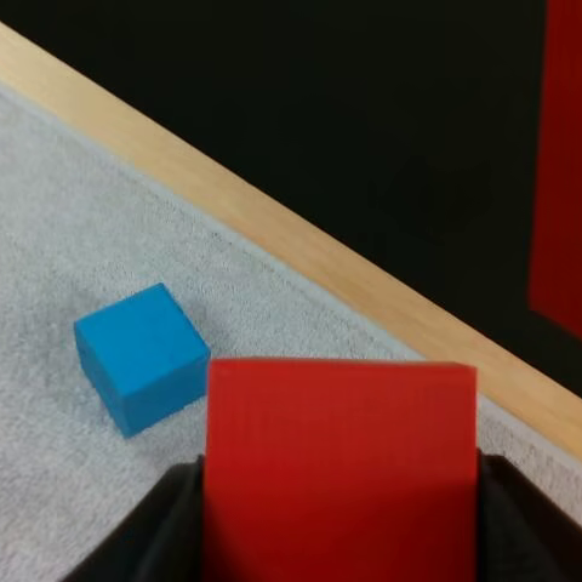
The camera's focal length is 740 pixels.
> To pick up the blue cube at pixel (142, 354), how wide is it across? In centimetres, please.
4.9 centimetres.
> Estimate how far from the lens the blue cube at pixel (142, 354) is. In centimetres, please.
28.9 centimetres.
